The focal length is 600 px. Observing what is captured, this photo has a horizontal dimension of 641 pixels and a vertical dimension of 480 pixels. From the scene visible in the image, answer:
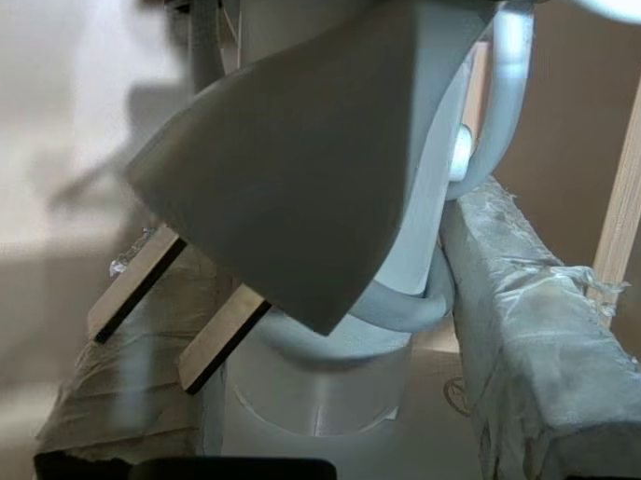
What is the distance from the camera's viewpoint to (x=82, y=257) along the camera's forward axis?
30.7 cm

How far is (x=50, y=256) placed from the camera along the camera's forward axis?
30.2 cm

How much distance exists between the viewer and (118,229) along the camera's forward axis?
1.007ft

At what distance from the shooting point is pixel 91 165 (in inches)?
11.35

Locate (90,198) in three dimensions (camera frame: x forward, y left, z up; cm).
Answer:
(29.6, 11.7, 2.1)

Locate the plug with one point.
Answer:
(302, 150)

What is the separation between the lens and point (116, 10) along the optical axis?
10.18 inches

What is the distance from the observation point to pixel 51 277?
30.4 centimetres

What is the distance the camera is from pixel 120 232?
307mm

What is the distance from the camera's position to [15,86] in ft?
0.858

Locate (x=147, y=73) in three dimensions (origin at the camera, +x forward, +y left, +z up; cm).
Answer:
(27.5, 8.2, 7.9)
